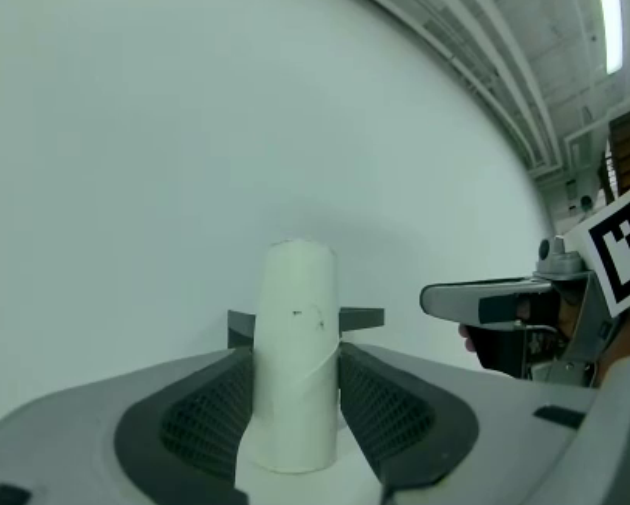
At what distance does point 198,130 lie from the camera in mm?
281

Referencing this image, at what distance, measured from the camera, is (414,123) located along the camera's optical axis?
0.66m

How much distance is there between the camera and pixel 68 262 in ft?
0.57

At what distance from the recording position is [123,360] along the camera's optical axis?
194 mm

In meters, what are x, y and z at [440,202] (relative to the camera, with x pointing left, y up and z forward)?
(-0.360, 0.137, 0.627)

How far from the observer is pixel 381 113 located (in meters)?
0.56

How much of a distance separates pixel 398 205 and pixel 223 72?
1.442ft

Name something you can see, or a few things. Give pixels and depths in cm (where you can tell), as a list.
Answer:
- holder [361, 316]: 27.2 cm
- tube [296, 346]

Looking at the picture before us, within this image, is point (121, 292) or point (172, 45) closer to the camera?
point (121, 292)

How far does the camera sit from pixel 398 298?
44.3 cm

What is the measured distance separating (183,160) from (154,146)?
45 mm

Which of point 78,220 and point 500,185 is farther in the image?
point 500,185

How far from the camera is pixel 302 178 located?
0.37 metres

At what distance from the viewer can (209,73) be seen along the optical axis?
30.4cm

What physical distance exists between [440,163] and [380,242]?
0.47 metres

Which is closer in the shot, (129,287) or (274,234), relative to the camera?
(129,287)

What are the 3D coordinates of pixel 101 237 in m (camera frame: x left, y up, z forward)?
(0.237, 0.011, 0.198)

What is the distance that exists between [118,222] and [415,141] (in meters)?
0.74
